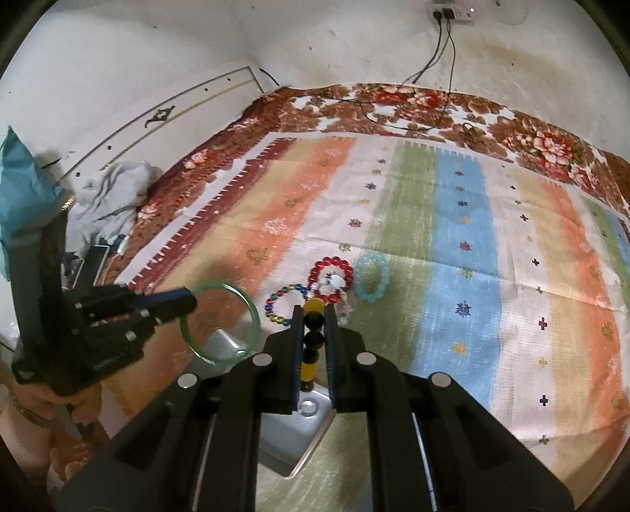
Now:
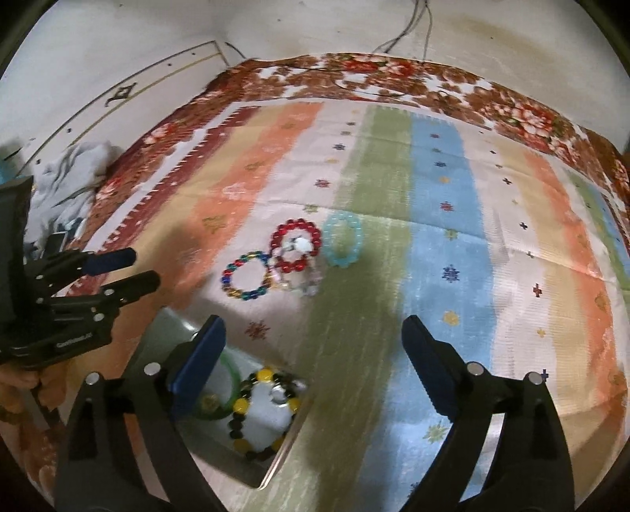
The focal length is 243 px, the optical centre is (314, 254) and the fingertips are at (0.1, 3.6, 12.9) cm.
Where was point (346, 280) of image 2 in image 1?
[372, 313]
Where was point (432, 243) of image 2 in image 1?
[449, 281]
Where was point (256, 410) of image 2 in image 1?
[288, 420]
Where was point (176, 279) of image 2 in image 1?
[223, 304]
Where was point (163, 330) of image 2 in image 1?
[215, 347]
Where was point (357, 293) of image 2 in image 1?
[380, 324]
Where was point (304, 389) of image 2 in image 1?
[329, 404]
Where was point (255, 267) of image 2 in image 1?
[295, 297]
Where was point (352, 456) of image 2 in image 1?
[364, 460]
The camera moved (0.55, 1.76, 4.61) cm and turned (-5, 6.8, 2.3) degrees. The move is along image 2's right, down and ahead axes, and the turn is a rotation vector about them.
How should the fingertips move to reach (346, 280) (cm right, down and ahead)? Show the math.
In image 1: (372, 313)
Lens distortion: small
Without the rotation = (372, 313) rotated by (5, -6.8, -2.3) degrees = (343, 288)
Parallax in y = 288 - 280 = 8 px, too small to triangulate
Estimated depth ~ 25.9 cm
Right of the camera = (x - centre x) * depth / focal length = (346 - 314) * 25.9 / 243 = 3.4 cm
Down from the camera = (y - centre y) * depth / focal length = (280 - 254) * 25.9 / 243 = 2.8 cm
From the fingertips = (right, down, depth) - fingertips = (3.4, 2.8, 25.9) - (0.1, 3.6, 12.9) = (3.3, -0.8, 13.0) cm
Between the fingers? no
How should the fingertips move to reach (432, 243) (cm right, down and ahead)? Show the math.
In image 1: (449, 281)
Lens distortion: too large to triangulate
Estimated depth ~ 27.7 cm
Right of the camera ~ 14.7 cm
Down from the camera ~ -1.5 cm
From the fingertips = (right, down, depth) - fingertips = (14.7, -1.5, 27.7) - (0.1, 3.6, 12.9) = (14.6, -5.1, 14.8) cm
Between the fingers? no
